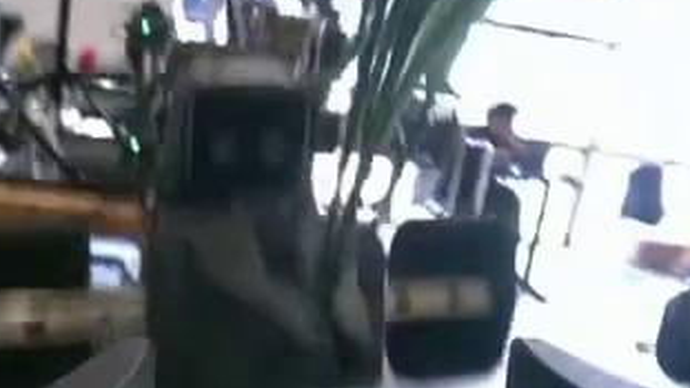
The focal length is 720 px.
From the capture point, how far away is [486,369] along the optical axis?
26.2cm

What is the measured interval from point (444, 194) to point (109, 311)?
158.13 inches

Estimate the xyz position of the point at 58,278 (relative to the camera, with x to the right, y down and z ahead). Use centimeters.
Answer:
(-8.9, 2.6, 21.6)

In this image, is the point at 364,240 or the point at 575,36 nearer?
the point at 364,240

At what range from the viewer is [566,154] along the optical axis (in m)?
4.424

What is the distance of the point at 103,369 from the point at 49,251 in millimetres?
138

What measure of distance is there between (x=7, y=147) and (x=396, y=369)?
1.709 m

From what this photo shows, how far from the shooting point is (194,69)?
249 millimetres

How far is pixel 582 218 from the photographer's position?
14.587 feet

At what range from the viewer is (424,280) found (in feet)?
0.847

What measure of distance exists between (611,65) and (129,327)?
4.577 meters

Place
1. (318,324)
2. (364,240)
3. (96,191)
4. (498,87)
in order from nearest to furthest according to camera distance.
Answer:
(318,324)
(364,240)
(96,191)
(498,87)

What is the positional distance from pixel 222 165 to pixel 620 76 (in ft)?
14.929

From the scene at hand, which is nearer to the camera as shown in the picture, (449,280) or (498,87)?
(449,280)

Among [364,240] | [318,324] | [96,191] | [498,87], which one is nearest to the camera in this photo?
[318,324]

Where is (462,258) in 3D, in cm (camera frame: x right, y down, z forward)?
(4.1, 2.3, 26.1)

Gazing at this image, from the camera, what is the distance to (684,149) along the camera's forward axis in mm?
4458

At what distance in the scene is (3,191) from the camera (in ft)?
4.988

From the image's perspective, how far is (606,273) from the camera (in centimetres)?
437.3

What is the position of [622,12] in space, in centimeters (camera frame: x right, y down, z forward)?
(159.3, -104.2, 443.3)

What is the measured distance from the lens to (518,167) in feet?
14.358

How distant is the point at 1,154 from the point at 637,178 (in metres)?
3.716

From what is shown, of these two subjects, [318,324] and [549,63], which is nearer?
[318,324]
